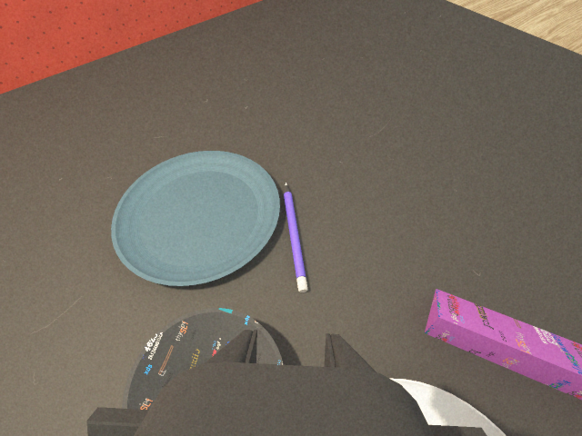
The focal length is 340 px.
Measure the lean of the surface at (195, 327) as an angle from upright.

50 deg.

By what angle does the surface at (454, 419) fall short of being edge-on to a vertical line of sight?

73 deg.

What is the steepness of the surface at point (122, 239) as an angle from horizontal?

30 deg.

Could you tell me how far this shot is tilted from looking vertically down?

36 deg.

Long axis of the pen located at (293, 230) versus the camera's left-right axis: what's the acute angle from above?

83 deg.

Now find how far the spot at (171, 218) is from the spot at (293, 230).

0.129 m.

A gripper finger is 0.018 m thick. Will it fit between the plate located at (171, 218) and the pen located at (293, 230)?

No.

